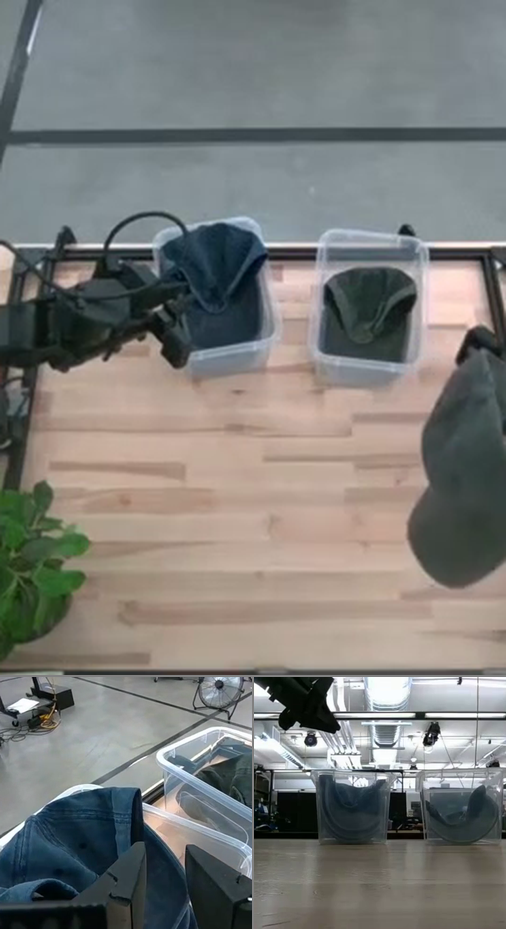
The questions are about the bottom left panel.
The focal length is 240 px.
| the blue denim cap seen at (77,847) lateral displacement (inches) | left 3.7 |
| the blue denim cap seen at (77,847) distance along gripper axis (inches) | 6.3 |
